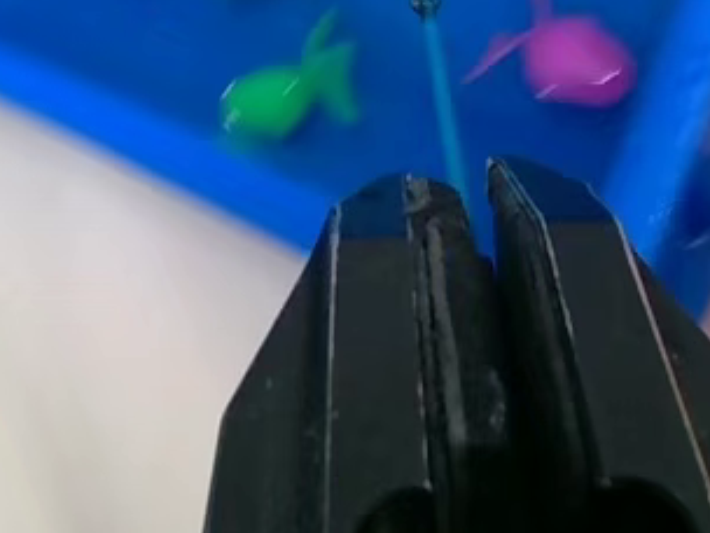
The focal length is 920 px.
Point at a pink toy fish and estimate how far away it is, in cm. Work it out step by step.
Pixel: (578, 64)
Edges: (533, 28), (629, 90)
Span in the image = sqrt((629 - 533)^2 + (90 - 28)^2) = 114 px
Physical span: about 2.5 cm
Distance = focal length * physical span / span in the image = 920 * 2.5 / 114 = 20.2 cm
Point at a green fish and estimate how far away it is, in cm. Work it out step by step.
Pixel: (265, 104)
Edges: (248, 134), (351, 60)
Span in the image = sqrt((351 - 248)^2 + (134 - 60)^2) = 127 px
Physical span: about 3.0 cm
Distance = focal length * physical span / span in the image = 920 * 3.0 / 127 = 21.7 cm
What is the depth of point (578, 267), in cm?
6.8
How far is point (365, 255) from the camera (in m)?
0.07
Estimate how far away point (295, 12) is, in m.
0.23
